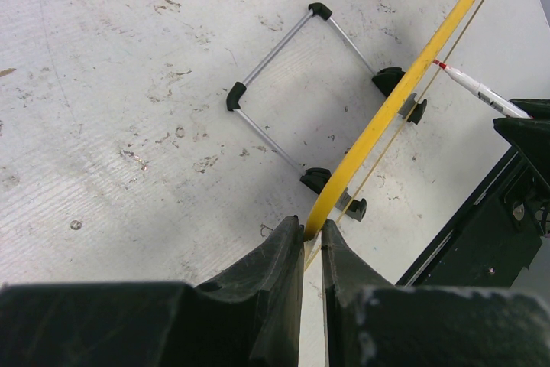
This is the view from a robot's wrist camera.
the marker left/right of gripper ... right
